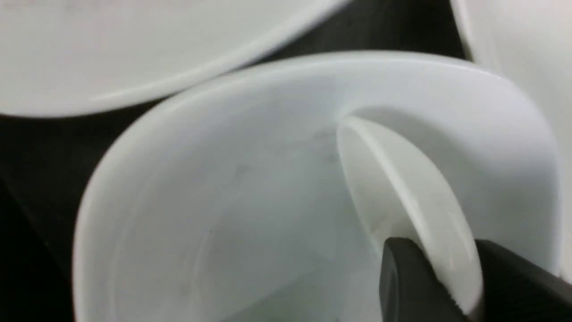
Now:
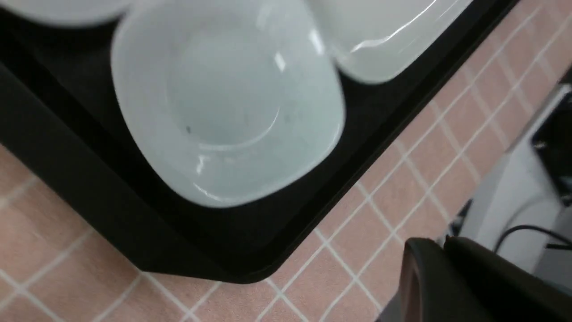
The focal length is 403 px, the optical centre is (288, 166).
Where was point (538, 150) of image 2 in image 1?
out of view
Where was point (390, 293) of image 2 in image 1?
out of view
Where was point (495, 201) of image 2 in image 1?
out of view
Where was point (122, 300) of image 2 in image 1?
out of view
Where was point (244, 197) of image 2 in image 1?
out of view
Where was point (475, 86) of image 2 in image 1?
out of view
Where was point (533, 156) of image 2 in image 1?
out of view
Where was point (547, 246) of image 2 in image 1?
out of view
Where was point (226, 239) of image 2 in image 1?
out of view
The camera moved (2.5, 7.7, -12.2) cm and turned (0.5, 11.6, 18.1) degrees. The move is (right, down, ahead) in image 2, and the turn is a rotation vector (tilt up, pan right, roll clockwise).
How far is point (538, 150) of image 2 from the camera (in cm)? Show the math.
Match in image 1: out of view, so can't triangulate
Depth ≈ 39.5 cm
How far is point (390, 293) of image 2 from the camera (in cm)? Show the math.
Match in image 1: out of view, so can't triangulate
Depth ≈ 33.1 cm
